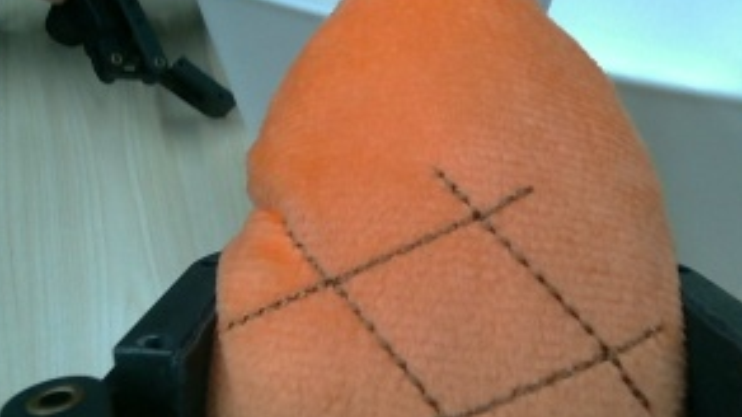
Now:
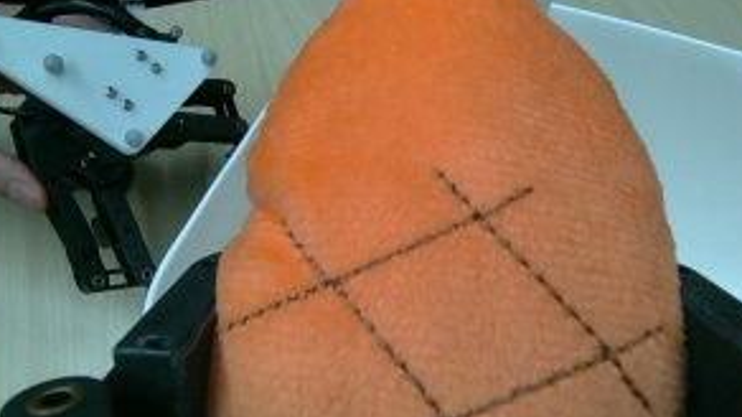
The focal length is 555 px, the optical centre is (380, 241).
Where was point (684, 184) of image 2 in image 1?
out of view
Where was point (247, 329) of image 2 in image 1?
moved
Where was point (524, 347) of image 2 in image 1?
moved
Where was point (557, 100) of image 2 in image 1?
moved
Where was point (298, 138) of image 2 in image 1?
moved
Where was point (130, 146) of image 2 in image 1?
out of view
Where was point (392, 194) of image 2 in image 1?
moved
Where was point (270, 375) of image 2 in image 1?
moved
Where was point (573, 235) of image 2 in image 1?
moved
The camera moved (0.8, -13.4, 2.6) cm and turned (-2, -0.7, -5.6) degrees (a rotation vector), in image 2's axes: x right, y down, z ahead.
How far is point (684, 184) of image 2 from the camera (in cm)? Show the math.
Same point in image 1: out of view, so can't triangulate
Estimated depth ≈ 26.1 cm
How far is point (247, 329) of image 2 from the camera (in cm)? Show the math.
Same point in image 1: it moved, so can't triangulate
Estimated depth ≈ 7.0 cm
